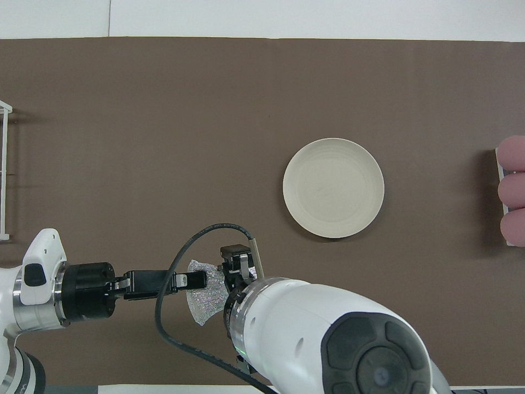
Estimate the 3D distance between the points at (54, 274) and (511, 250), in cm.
90.0
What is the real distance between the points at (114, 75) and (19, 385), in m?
0.675
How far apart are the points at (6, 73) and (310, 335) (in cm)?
99.0
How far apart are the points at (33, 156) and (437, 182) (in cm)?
94.0
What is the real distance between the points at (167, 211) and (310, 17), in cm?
57.9
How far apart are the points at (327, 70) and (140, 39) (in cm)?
45.0
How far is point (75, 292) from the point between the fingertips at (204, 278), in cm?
16.3
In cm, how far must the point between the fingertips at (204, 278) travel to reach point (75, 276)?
16.4
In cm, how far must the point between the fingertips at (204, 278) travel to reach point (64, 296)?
18.0
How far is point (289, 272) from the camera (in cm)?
84.2
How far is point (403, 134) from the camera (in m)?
0.878
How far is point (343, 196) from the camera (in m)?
0.850
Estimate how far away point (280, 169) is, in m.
0.865
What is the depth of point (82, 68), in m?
0.886
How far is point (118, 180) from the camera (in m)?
0.856
